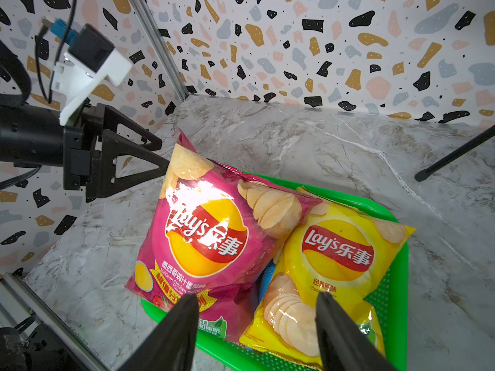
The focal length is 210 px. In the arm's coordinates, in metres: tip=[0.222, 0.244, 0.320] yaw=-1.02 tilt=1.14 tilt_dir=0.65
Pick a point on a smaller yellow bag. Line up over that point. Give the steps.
Smaller yellow bag: at (334, 256)
Going straight down, the gripper lands at: (292, 336)
Offset right in the image ≈ 0.059 m
Offset up in the image ≈ 0.071 m
Image right, in the arm's axes = (cos(yaw), sin(yaw)) = (cos(-1.02), sin(-1.02)) = (0.523, -0.852)
Image up, in the arm's axes = (-sin(yaw), cos(yaw)) = (0.852, 0.523)
Move = offset right × image right + offset up × image up = 0.059 × (0.523, -0.852) + 0.071 × (0.852, 0.523) = (0.091, -0.013) m
New position = tip + move = (0.222, 0.244) + (0.091, -0.013) = (0.313, 0.231) m
Length of the move = √(0.091² + (-0.013)²) = 0.092 m
Lined up before moving (within 0.02 m)? 0.092 ≥ 0.02, so no
